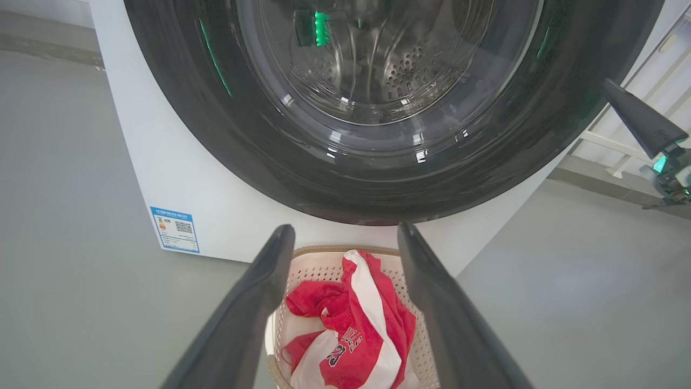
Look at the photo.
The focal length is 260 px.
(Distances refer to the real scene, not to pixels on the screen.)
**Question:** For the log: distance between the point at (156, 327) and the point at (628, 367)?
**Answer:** ~1054 mm

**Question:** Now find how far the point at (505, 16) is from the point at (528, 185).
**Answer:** ~244 mm

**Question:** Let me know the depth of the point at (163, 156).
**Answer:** ~370 mm

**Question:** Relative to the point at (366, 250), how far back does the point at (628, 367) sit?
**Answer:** ~125 mm

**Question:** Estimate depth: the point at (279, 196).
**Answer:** ~366 mm

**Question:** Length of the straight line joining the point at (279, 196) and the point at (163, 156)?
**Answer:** ~180 mm

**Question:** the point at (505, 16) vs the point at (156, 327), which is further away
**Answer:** the point at (156, 327)

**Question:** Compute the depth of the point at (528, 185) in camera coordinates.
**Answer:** ~404 mm

